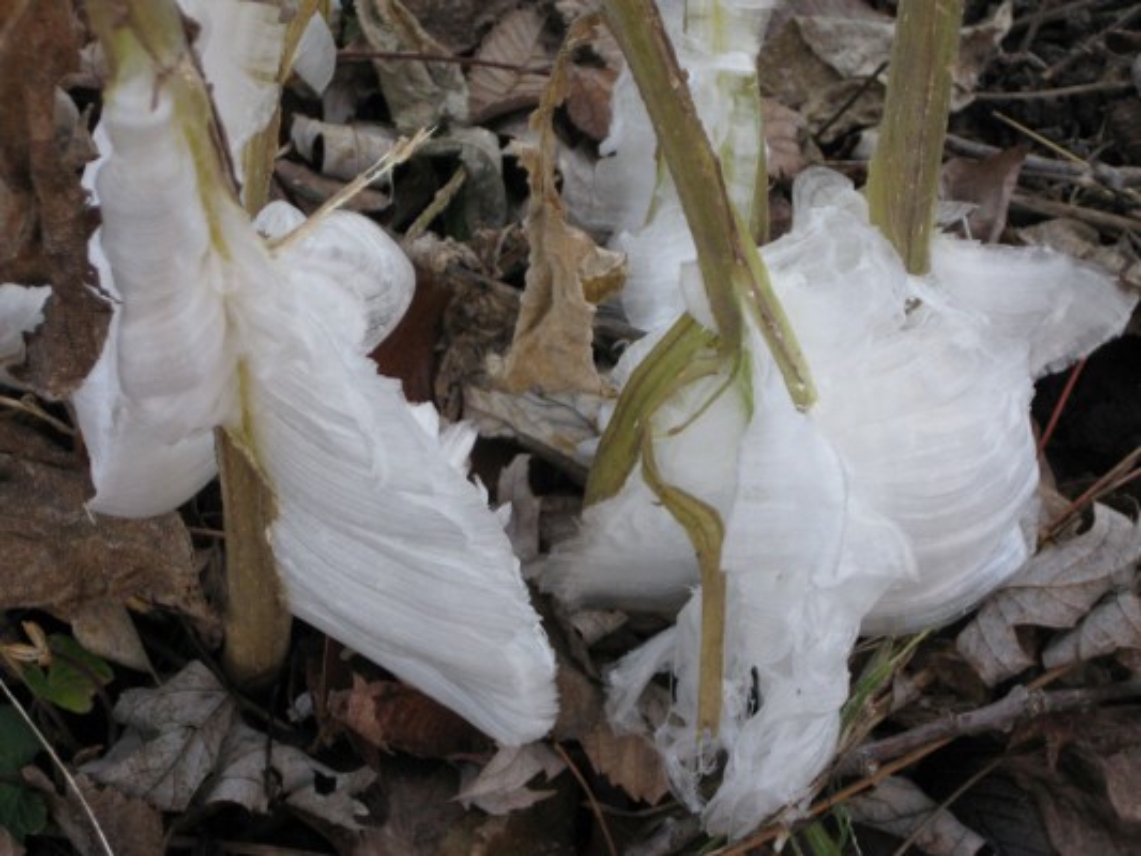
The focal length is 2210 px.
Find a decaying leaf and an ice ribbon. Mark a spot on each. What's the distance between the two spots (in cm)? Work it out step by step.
Decaying leaf: at (557, 272), depth ≈ 33.9 cm
Ice ribbon: at (840, 484), depth ≈ 32.9 cm
Difference across the image ≈ 5.3 cm
Depth difference = 33.9 − 32.9 = 1.0 cm
Straight-line distance = √(difference across the image² + depth difference²) = √(5.3² + 1.0²) = 5.4 cm
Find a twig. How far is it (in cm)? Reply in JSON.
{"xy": [985, 722], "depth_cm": 38.9}
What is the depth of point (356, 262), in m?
0.333
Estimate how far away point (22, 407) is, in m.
0.380
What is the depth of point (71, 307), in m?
0.306
